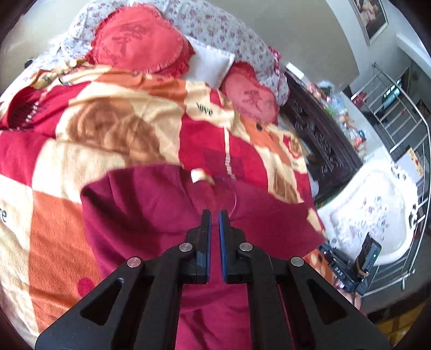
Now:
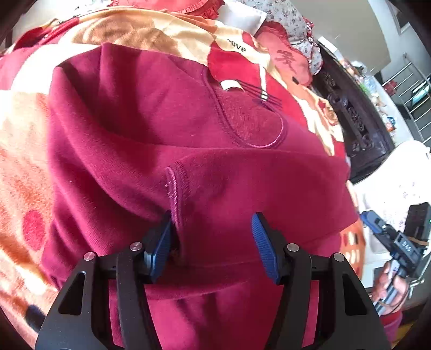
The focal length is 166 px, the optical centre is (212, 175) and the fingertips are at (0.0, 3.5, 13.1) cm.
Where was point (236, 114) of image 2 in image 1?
[201, 204]
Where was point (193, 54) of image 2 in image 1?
[167, 137]
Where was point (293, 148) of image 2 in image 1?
[246, 212]
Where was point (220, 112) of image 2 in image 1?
[191, 206]
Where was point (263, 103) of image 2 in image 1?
[222, 181]
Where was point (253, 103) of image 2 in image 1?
[214, 191]
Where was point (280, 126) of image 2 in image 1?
[234, 202]
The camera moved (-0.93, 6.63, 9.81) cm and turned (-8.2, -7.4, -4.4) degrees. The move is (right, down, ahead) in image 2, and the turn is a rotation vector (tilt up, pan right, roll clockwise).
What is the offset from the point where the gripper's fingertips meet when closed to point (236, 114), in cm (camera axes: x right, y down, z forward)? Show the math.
In image 1: (201, 204)
Lens distortion: small
Without the rotation = (201, 204) rotated by (8.2, 7.4, 4.4) degrees = (221, 180)
Shift in y = 180 - 114 = 66 px
Pixels from centre = 180 - 175 = 5 px
Depth = (focal length * move down - pixels from centre * move ahead) / shift = (166 * 6.63 - 5 * 9.81) / 66 = (1100.58 - 49.05) / 66 = 1051.53 / 66 = 15.9 cm
Right of the camera: about 2.4 cm
Down from the camera: about -6.3 cm
From the fingertips = (right, down, depth) - fingertips = (2.4, -6.3, 15.9) - (0.0, 3.5, 13.1) = (2.4, -9.8, 2.8) cm
Would closing now pinch that exact spot? no
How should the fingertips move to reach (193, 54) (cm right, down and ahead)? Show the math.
In image 1: (167, 137)
Lens distortion: too large to triangulate
Depth: about 21.8 cm
Right of the camera: about -3.3 cm
Down from the camera: about -19.9 cm
From the fingertips = (right, down, depth) - fingertips = (-3.3, -19.9, 21.8) - (0.0, 3.5, 13.1) = (-3.3, -23.4, 8.7) cm
Would closing now pinch that exact spot? no
